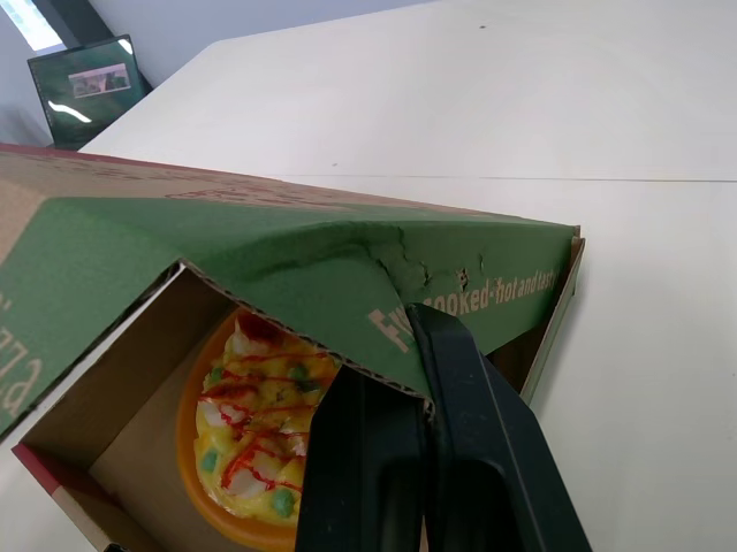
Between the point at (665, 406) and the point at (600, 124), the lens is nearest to the point at (665, 406).
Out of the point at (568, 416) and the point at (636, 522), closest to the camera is the point at (636, 522).
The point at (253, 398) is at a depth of 24.5 cm.
